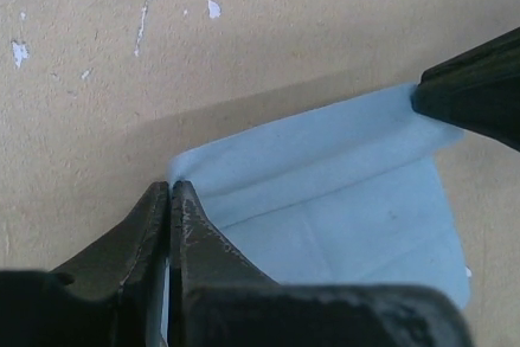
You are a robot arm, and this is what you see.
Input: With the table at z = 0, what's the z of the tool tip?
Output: 2 cm
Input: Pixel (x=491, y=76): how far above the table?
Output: 6 cm
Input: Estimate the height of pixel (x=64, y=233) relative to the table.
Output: 0 cm
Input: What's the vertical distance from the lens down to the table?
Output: 17 cm
